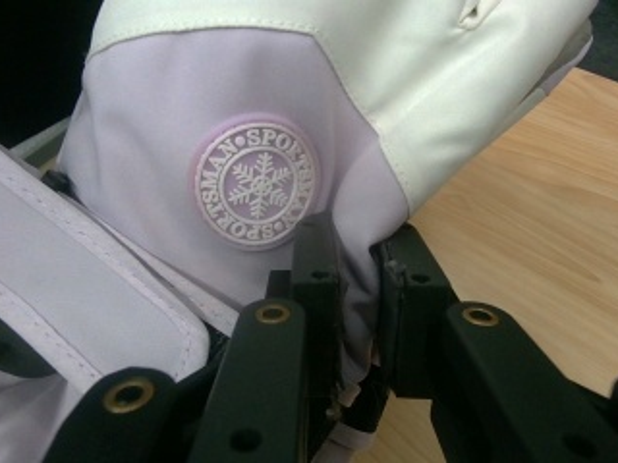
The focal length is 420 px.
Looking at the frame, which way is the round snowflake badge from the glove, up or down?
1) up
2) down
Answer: 2
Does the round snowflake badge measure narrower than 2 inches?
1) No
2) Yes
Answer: 2
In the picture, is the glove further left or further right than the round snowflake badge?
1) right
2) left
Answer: 1
